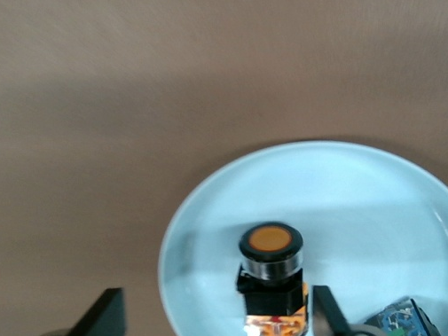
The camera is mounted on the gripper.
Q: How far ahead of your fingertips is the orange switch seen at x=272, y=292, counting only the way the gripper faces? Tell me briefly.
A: 1.7 centimeters more.
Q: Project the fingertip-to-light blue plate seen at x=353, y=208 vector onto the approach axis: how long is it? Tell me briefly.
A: I'd say 3.0 centimeters.
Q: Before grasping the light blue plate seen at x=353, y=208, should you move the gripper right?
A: Yes
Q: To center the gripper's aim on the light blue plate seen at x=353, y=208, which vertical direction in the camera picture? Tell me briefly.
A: Should be up.
